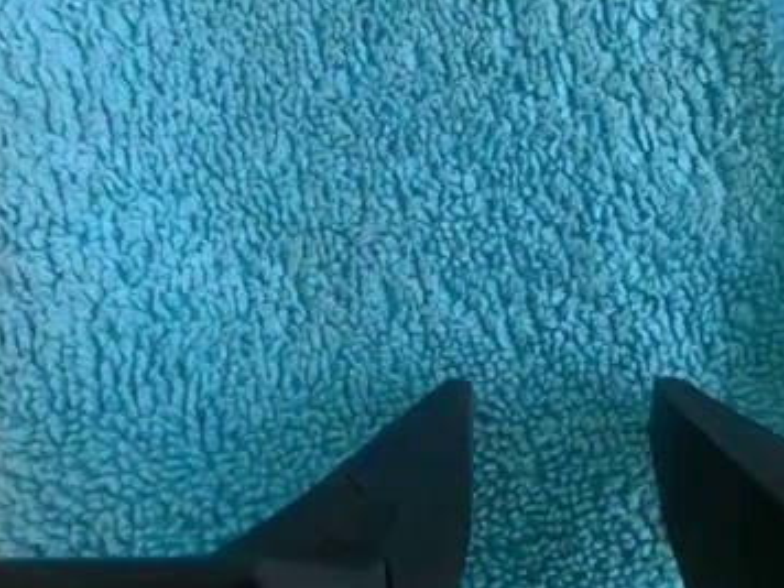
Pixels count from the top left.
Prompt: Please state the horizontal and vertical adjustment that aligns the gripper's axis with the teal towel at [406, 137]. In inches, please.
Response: 1.0 in left, then 1.4 in up

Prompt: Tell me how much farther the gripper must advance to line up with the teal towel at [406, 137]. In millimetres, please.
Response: 29 mm

